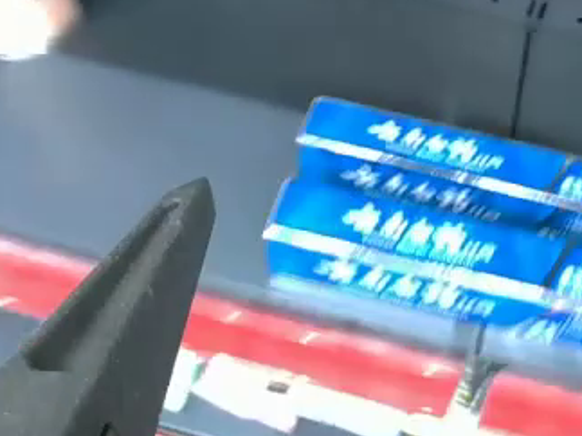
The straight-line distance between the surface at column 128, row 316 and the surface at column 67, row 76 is 35.3 centimeters.
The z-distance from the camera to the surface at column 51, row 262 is 34.0 centimeters.
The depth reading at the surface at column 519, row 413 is 28.6 centimeters.
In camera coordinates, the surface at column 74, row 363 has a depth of 9.2 centimeters.
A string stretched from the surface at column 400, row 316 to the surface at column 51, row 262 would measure 18.7 centimeters.
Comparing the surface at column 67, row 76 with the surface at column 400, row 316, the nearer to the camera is the surface at column 400, row 316.
